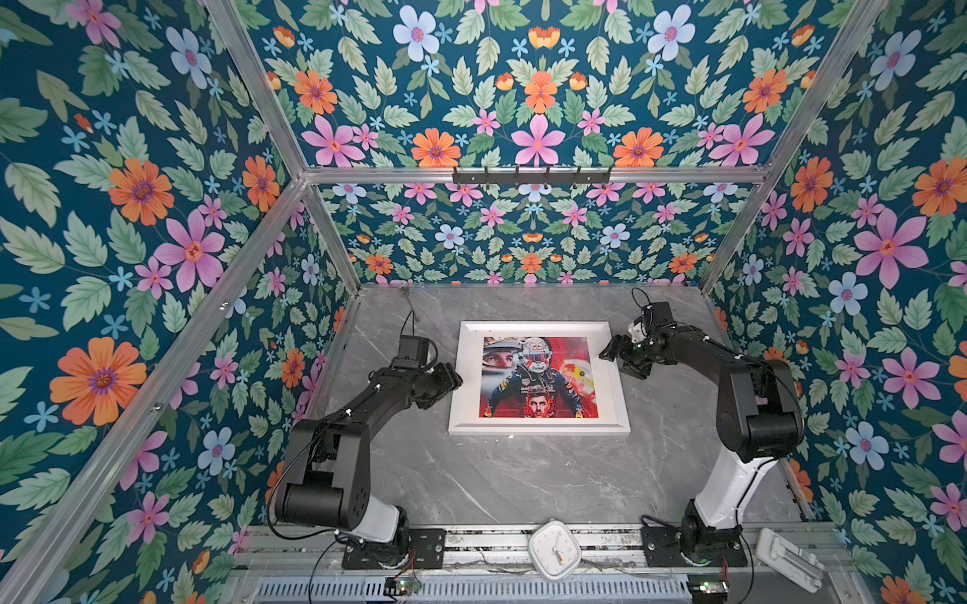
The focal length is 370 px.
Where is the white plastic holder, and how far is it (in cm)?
(774, 549), 72.8 cm
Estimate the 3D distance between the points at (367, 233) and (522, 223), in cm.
46.4
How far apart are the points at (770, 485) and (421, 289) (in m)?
1.076
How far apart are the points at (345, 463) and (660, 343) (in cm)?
59.5
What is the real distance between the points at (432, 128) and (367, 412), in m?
0.673
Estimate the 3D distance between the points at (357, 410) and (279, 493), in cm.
13.0
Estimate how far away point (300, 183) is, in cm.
92.4
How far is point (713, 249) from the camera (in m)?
1.154
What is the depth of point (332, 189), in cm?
99.0
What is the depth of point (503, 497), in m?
0.820
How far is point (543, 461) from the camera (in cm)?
86.8
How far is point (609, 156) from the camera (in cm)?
92.3
